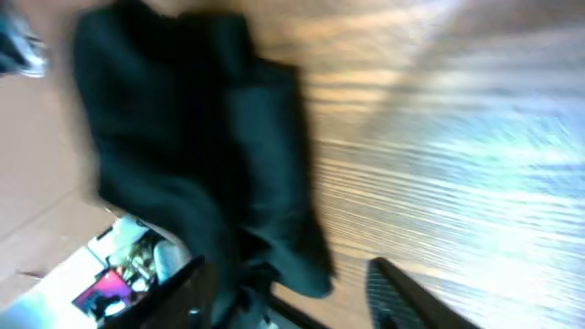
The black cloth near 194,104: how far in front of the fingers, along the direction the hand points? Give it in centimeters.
Approximately 8.4 cm
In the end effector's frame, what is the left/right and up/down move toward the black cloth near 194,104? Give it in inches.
Left: 2.0 in; up: 1.3 in
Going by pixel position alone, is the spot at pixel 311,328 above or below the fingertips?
Below
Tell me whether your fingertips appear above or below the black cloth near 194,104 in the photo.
Below
